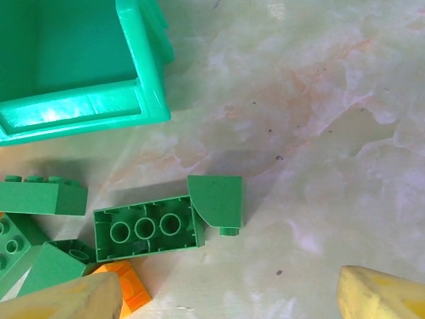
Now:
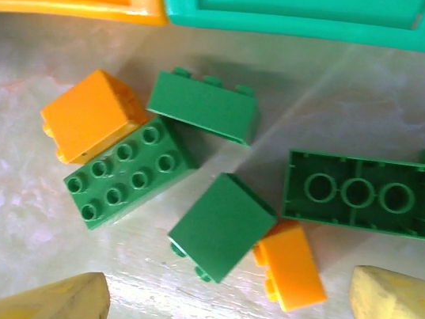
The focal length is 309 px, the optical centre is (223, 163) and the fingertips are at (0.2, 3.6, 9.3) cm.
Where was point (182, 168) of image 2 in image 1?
[27, 247]
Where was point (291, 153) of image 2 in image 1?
[94, 213]
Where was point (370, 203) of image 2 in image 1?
[154, 232]
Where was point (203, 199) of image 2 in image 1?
[34, 266]
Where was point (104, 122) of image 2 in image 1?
out of view
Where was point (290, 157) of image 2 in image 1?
[95, 217]
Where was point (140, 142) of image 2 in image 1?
out of view
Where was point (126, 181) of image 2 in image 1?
out of view
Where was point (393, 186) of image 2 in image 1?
[166, 216]
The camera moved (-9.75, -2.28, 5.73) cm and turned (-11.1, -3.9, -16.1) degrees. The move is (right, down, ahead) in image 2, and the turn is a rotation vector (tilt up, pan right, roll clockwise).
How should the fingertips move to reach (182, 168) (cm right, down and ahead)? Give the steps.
Same point in image 1: (27, 247)
Lens distortion: small
With the camera's turn undone = (27, 247) rotated by (11.1, 3.9, 16.1) degrees = (52, 133)
Shift in x = 52 - 182 = -130 px
Pixels from centre = 52 - 223 = -171 px
Depth = (focal length × move right - pixels from centre × move ahead) / shift = (309 × (-9.75) - (-171) × 5.73) / (-130) = (-3012.75 - (-979.83)) / (-130) = -2032.92 / (-130) = 15.6 cm
Right of the camera = (x - centre x) × depth / focal length = (182 - 223) × 15.6 / 309 = -2.1 cm
Down from the camera = (y - centre y) × depth / focal length = (168 - 163) × 15.6 / 309 = 0.3 cm
From the fingertips = (right, down, depth) - fingertips = (-2.1, 0.3, 15.6) - (0.2, 3.6, 9.3) = (-2.3, -3.3, 6.3) cm
Between the fingers? no
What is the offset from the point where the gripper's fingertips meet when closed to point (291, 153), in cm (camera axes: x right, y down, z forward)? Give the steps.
Same point in image 1: (94, 213)
Lens distortion: small
With the camera's turn undone = (94, 213) rotated by (11.1, 3.9, 16.1) degrees = (118, 119)
Shift in x = 118 - 291 = -173 px
Pixels from centre = 118 - 223 = -105 px
Depth = (focal length × move right - pixels from centre × move ahead) / shift = (309 × (-9.75) - (-105) × 5.73) / (-173) = (-3012.75 - (-601.65)) / (-173) = -2411.1 / (-173) = 13.9 cm
Right of the camera = (x - centre x) × depth / focal length = (291 - 223) × 13.9 / 309 = 3.1 cm
Down from the camera = (y - centre y) × depth / focal length = (153 - 163) × 13.9 / 309 = -0.4 cm
From the fingertips = (right, down, depth) - fingertips = (3.1, -0.4, 13.9) - (0.2, 3.6, 9.3) = (2.9, -4.0, 4.6) cm
Between the fingers? no
